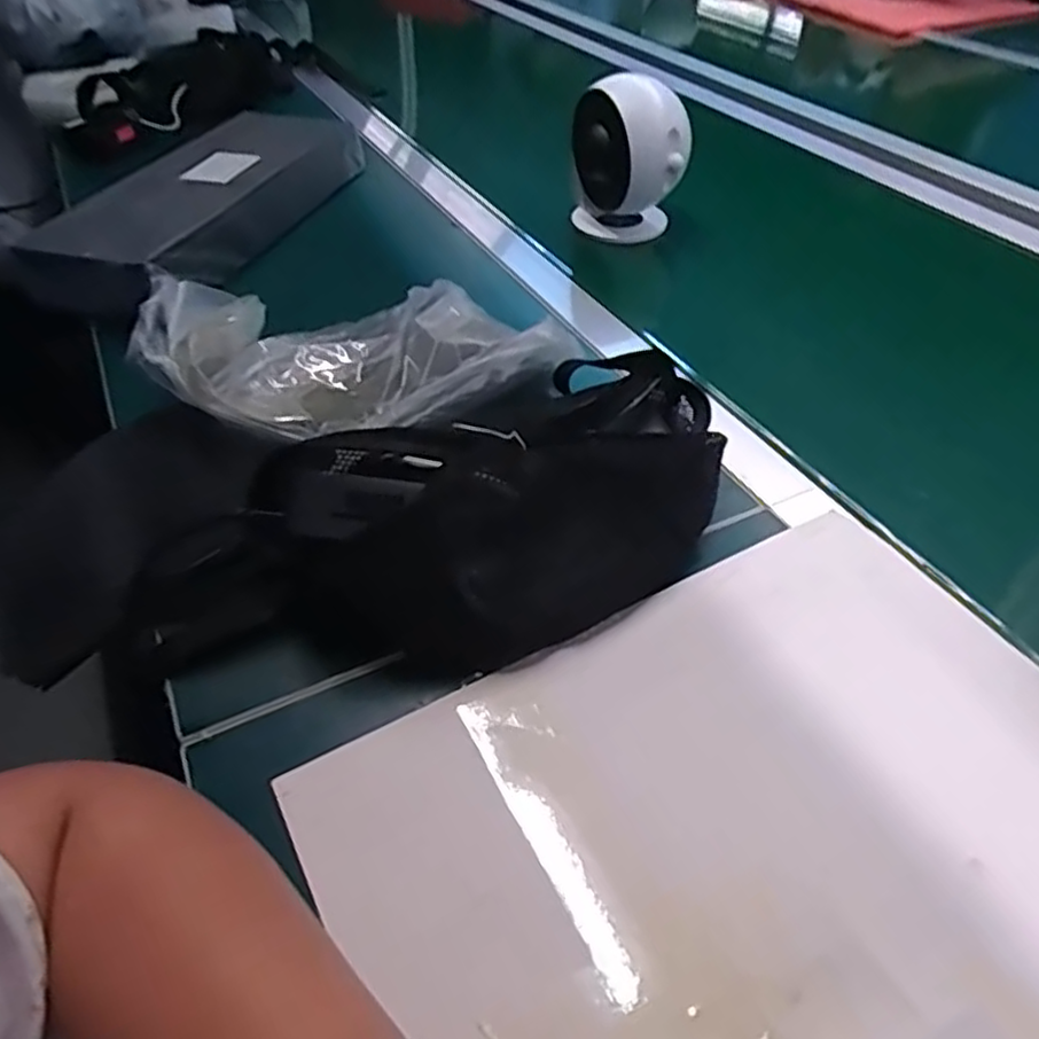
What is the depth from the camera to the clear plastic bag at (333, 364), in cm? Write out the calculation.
Opposite edges: (128, 340), (582, 355)
Actual size across the line of sight ≈ 30.4 cm
Size in pixels = √((582 − 128)² + (355 − 340)²) = 454 px
Focal length ≈ 780 px
Depth = focal length × actual size / size in pixels = 780 × 30.4 / 454 = 52.2 cm
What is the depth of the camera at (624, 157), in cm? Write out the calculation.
Opposite edges: (632, 72), (632, 244)
Actual size across the line of sight ≈ 16.0 cm
Size in pixels = 244 − 72 = 172 px
Depth = focal length × actual size / size in pixels = 780 × 16.0 / 172 = 72.6 cm
